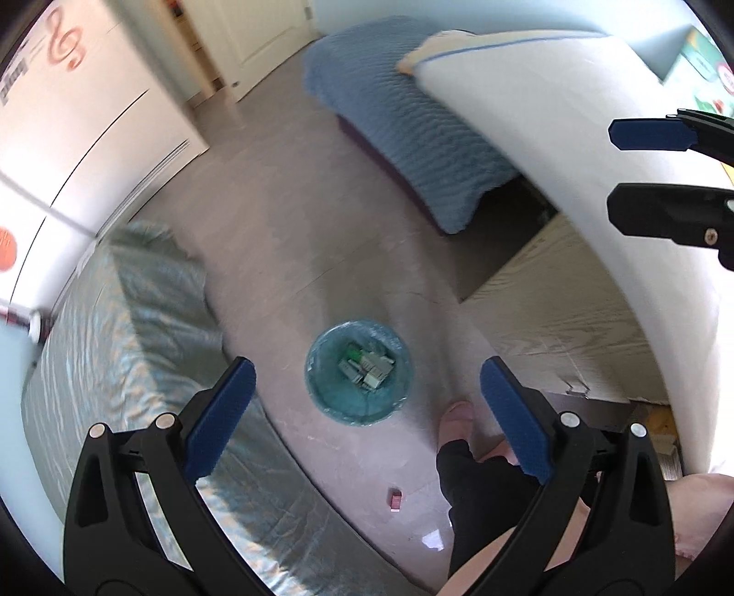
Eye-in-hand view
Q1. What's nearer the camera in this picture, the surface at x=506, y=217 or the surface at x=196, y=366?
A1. the surface at x=196, y=366

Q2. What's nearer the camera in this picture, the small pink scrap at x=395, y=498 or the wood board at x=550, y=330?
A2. the wood board

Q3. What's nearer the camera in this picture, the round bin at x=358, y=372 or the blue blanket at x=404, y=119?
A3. the blue blanket

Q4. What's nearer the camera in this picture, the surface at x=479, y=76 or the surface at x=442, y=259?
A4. the surface at x=479, y=76

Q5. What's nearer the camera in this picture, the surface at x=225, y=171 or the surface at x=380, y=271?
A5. the surface at x=380, y=271

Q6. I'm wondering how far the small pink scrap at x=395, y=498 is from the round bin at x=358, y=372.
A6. 418 mm

